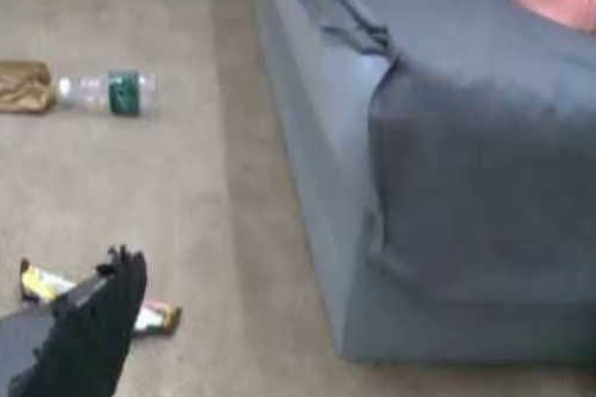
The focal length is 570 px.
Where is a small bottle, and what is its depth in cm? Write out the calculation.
Pixel: (127, 93)
Edge pixels: (57, 93), (156, 93)
Apparent span = 156 - 57 = 99 px
True span: about 18.3 cm
Distance from the camera = focal length * true span / apparent span = 570 * 18.3 / 99 = 105.4 cm
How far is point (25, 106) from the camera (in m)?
1.061
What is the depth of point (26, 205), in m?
0.861
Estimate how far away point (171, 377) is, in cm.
67.0
